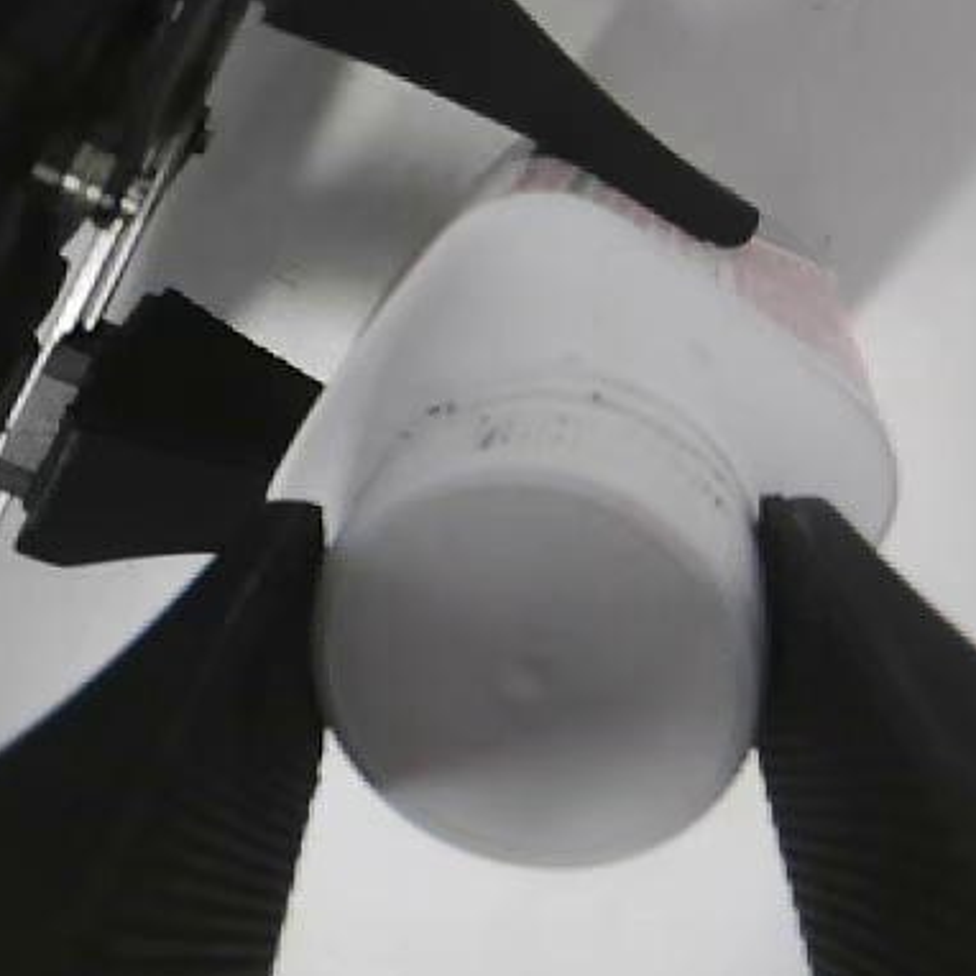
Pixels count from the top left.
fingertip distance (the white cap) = 3.1 centimeters
